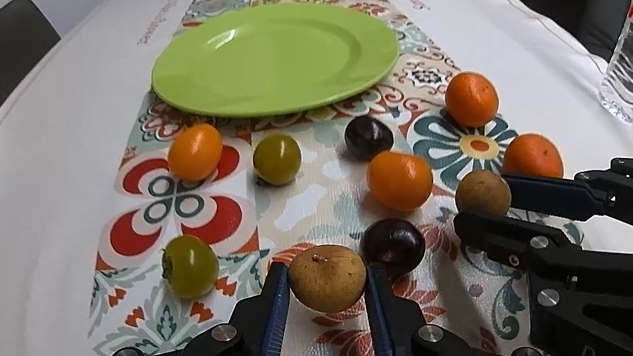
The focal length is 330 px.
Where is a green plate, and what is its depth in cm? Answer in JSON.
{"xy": [278, 57], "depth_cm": 27.6}
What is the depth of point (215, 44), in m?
0.293
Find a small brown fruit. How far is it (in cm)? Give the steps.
Pixel: (329, 274)
Opposite edges: (289, 278), (365, 278)
Span in the image = 365 - 289 = 76 px
Physical span: about 2.7 cm
Distance = focal length * physical span / span in the image = 330 * 2.7 / 76 = 11.7 cm
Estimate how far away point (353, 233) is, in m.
0.165
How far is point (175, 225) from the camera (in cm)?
16.9
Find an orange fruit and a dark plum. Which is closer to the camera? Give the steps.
Orange fruit: pixel (400, 180), depth: about 15.6 cm
Dark plum: pixel (367, 137), depth: about 18.4 cm
Depths: 15.6 < 18.4
Closer to the camera: orange fruit
